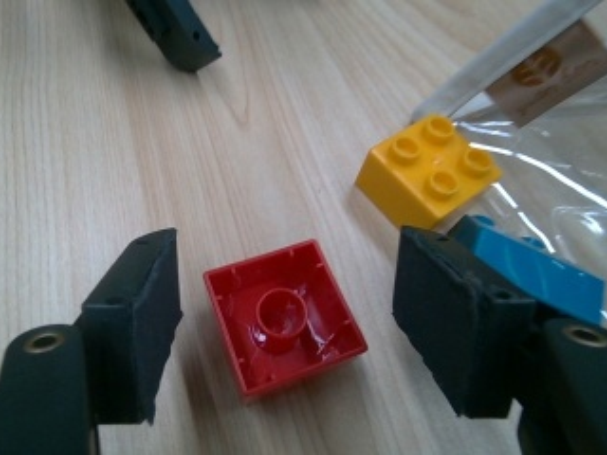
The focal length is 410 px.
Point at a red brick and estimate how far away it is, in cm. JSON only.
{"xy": [285, 315], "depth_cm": 11.4}
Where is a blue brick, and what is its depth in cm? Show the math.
Location: (545, 272)
Edge pixels: (463, 224), (602, 310)
Apparent size = √((602 − 463)² + (310 − 224)²) = 163 px
Actual size ≈ 3.9 cm
Distance = focal length × actual size / apparent size = 410 × 3.9 / 163 = 9.8 cm
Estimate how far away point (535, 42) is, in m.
0.124
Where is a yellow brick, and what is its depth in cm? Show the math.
Location: (427, 171)
Edge pixels: (378, 205), (467, 140)
Apparent size = √((467 − 378)² + (205 − 140)²) = 110 px
Actual size ≈ 3.5 cm
Distance = focal length × actual size / apparent size = 410 × 3.5 / 110 = 13.0 cm
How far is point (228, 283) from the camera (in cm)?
10.0
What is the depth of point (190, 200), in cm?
14.1
